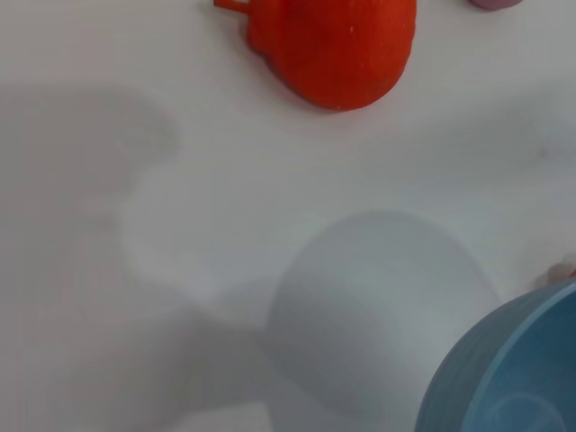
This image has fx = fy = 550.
greater camera distance (the spot at [229, 368], the spot at [555, 80]) = The spot at [555, 80].
the spot at [181, 344] depth value = 25 centimetres.
the spot at [100, 391] z-depth = 23 centimetres.
the spot at [404, 401] z distance from camera = 28 centimetres.
nearest pick (the spot at [51, 401], the spot at [571, 177]) = The spot at [51, 401].
estimated 3D distance, the spot at [555, 80] to the spot at [100, 391] = 34 centimetres.
